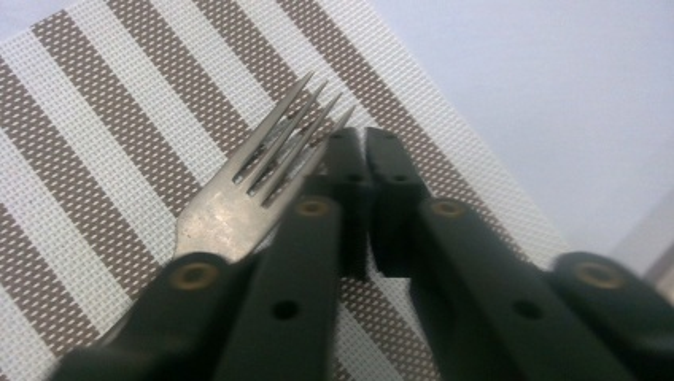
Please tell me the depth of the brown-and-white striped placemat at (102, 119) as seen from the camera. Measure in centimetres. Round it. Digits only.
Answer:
11
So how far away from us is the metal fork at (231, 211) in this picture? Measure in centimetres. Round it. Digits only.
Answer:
10
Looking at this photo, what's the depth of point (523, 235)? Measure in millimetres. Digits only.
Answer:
115
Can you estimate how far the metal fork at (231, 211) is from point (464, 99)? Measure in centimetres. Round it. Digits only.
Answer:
9
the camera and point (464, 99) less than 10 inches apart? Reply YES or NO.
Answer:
YES
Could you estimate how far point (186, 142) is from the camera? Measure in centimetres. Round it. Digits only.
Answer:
11
